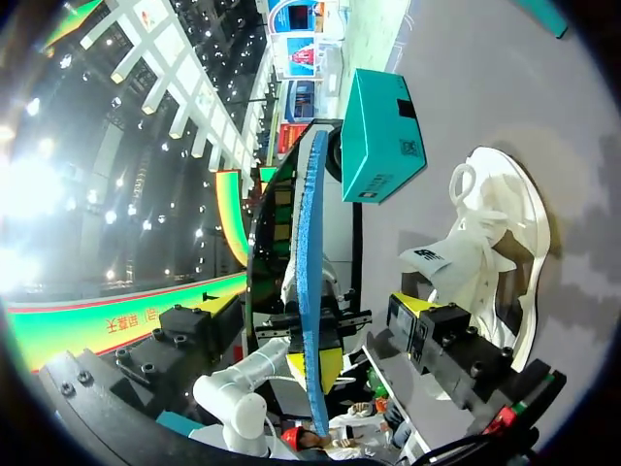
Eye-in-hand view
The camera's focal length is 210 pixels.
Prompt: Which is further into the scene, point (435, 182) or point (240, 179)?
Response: Point (240, 179).

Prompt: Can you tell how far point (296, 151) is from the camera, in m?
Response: Maybe 2.78m.

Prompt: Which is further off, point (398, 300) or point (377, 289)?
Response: Farther: point (377, 289)

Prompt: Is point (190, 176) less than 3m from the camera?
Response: No

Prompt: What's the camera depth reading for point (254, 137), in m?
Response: I'd say 6.97m.

